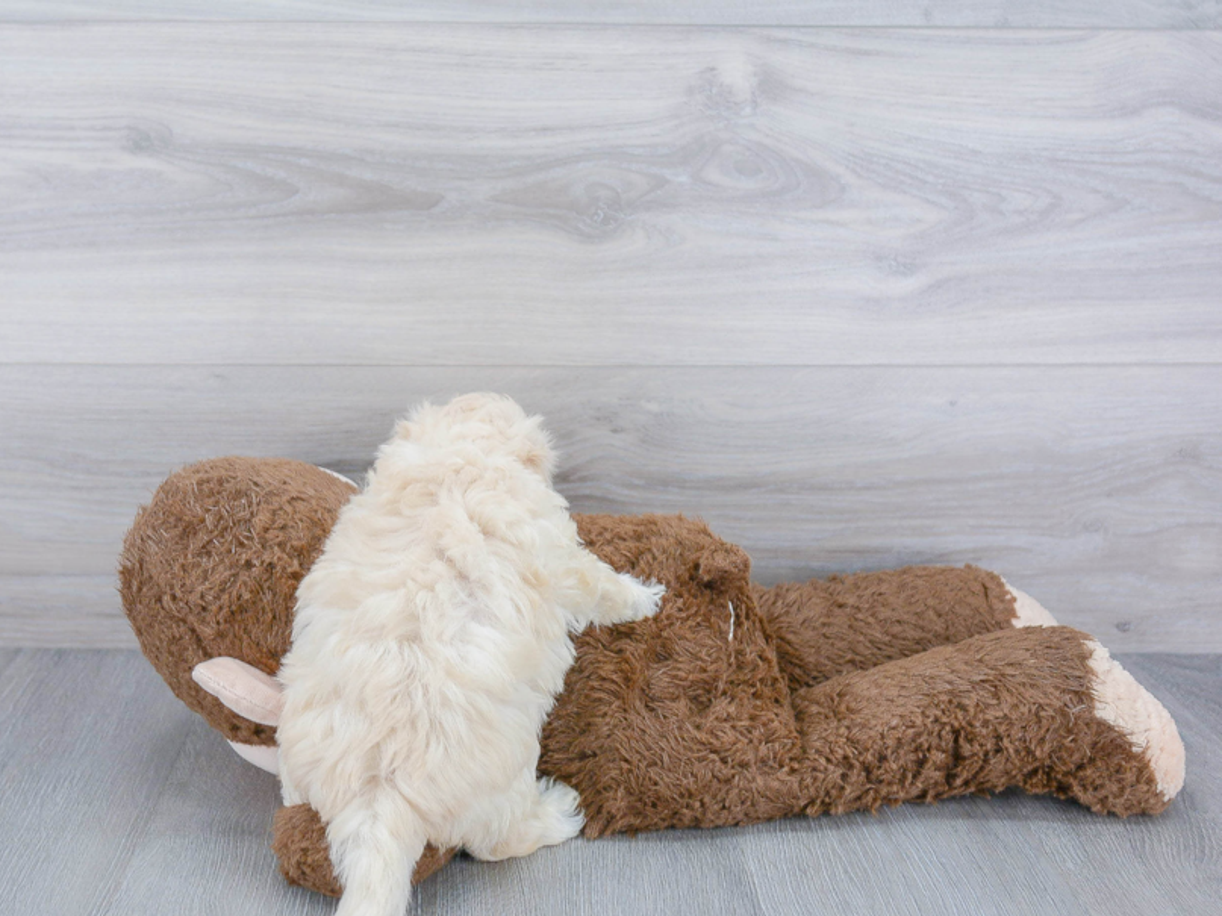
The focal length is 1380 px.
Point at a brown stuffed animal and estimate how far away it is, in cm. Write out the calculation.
Position in the image: (680, 669)
Opposite edges: (127, 594), (1180, 745)
Size in pixels = √((1180 - 127)² + (745 - 594)²) = 1064 px
Real size ≈ 57.0 cm
Distance = focal length × real size / size in pixels = 1380 × 57.0 / 1064 = 73.9 cm
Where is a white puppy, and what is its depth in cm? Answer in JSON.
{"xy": [438, 657], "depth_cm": 65.6}
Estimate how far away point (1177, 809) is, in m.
0.757
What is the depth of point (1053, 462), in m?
0.890
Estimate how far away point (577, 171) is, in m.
0.834
